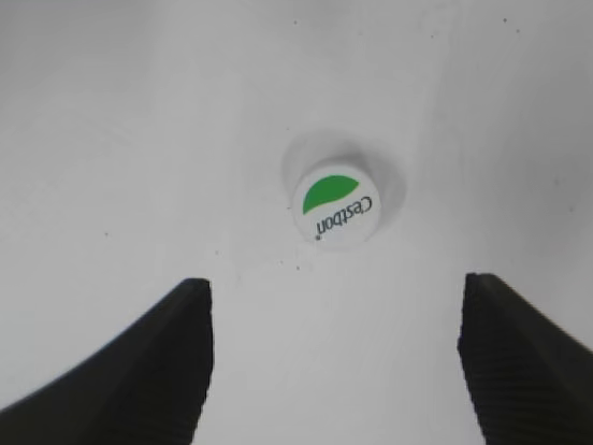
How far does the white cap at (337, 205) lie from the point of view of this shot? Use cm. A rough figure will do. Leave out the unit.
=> 17
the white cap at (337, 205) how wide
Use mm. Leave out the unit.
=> 29
